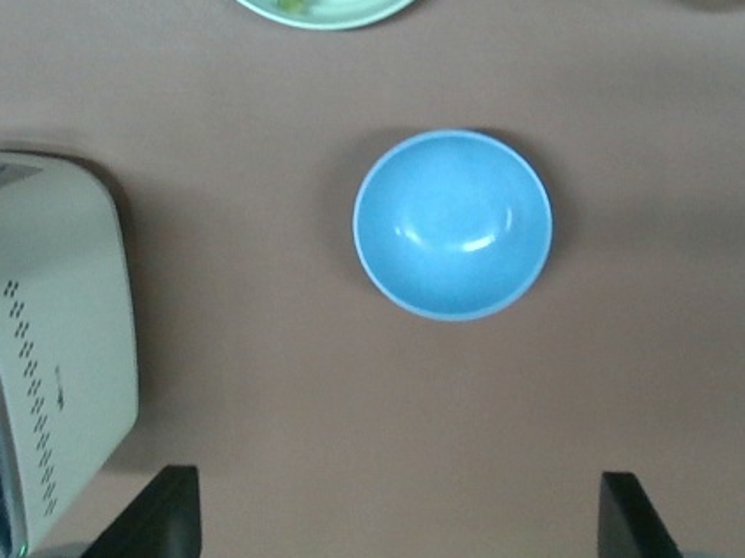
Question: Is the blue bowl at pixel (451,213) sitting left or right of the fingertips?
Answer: right

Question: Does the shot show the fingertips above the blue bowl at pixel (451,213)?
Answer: no

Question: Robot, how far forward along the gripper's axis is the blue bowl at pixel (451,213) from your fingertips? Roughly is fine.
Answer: 0.34 m

